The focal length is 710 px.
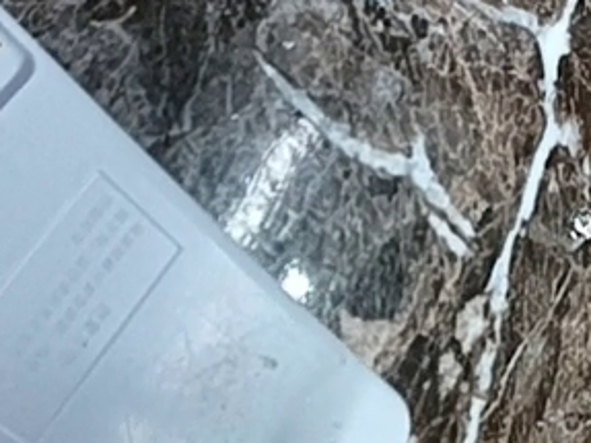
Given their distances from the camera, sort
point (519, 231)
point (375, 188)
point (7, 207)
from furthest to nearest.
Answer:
point (519, 231)
point (375, 188)
point (7, 207)

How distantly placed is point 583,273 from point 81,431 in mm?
155

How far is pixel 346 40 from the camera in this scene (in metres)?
0.15

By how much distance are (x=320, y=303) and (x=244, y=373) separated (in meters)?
0.04

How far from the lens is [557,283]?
0.624 ft

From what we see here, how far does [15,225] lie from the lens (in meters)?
0.09

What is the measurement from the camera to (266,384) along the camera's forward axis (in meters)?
0.12

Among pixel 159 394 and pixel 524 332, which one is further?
pixel 524 332

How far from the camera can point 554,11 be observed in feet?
0.63

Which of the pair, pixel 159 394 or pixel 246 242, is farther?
pixel 246 242

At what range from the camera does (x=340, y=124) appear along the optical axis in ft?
0.48

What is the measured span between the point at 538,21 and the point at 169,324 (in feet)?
0.46

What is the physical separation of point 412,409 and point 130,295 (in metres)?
0.08

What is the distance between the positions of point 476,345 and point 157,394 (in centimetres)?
9.4

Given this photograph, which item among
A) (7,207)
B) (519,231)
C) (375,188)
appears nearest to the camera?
(7,207)

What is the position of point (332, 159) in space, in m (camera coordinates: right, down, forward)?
(0.008, -0.013, 0.145)

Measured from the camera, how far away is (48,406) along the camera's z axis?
0.10 meters

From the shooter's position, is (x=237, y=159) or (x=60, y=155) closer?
(x=60, y=155)

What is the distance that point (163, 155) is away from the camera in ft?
0.41

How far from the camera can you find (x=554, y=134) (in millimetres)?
190

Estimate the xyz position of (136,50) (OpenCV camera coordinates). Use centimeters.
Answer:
(-2.8, -3.0, 12.1)

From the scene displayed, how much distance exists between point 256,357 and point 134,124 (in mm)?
45

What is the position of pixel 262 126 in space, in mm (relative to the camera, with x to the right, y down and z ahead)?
(-6, -18, 136)
